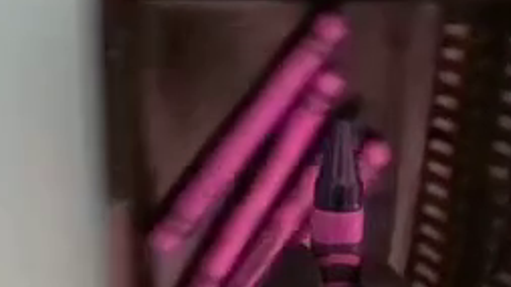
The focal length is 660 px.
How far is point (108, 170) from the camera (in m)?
0.171
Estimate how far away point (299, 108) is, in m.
0.175
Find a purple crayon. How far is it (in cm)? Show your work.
Position in the image: (310, 55)
Edges: (157, 250), (338, 17)
Size in pixels = sqrt((338 - 157)**2 + (250 - 17)**2) = 295 px
Real size ~ 7.6 cm
Depth = focal length * real size / size in pixels = 660 * 7.6 / 295 = 17.0 cm
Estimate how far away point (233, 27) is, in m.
0.167
